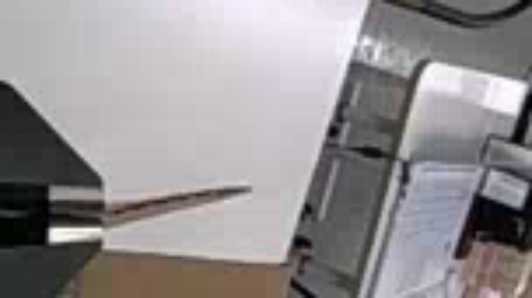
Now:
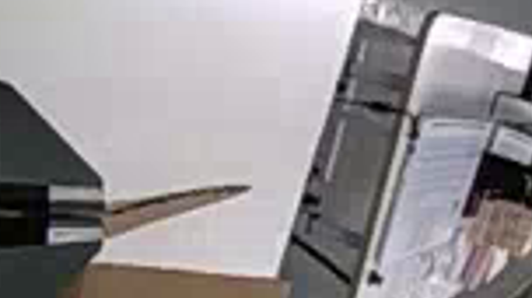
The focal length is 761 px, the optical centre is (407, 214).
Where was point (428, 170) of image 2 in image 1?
[420, 212]
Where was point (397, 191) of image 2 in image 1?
[388, 234]
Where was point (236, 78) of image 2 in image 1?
[223, 130]
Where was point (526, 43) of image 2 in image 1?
[517, 88]
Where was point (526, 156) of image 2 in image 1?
[517, 199]
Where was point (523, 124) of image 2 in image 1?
[513, 168]
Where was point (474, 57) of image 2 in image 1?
[464, 104]
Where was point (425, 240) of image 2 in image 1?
[416, 281]
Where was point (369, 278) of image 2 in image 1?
out of view
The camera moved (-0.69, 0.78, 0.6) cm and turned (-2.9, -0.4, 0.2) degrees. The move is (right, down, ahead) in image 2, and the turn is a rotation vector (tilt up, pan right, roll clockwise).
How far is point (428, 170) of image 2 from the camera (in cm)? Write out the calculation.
Match in image 1: (420, 212)
Lens distortion: small
Corrected for the turn = (420, 212) rotated by (2.9, 0.4, -0.2) degrees = (425, 173)
Parallax in x = 425 − 428 = -3 px, too small to triangulate
Depth ≈ 120.6 cm
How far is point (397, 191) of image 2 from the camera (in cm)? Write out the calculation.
Match in image 1: (388, 234)
Lens distortion: small
Corrected for the turn = (388, 234) rotated by (2.9, 0.4, -0.2) degrees = (393, 196)
Parallax in y = 196 − 191 = 5 px, too small to triangulate
Depth ≈ 111.8 cm
